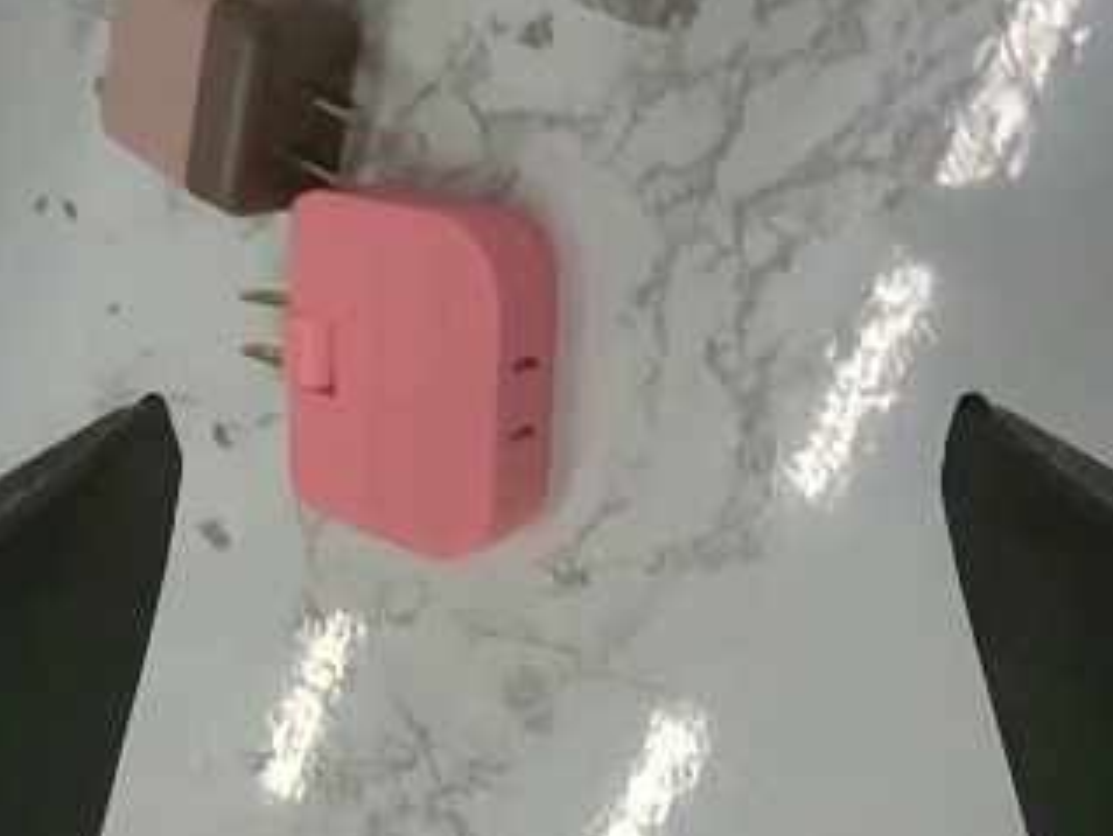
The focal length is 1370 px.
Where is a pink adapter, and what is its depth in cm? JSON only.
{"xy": [421, 306], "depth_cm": 24.2}
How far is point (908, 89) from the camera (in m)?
0.200
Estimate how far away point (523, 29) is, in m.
0.241
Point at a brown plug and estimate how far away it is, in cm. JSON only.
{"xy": [225, 61], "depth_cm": 24.9}
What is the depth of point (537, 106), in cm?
24.2
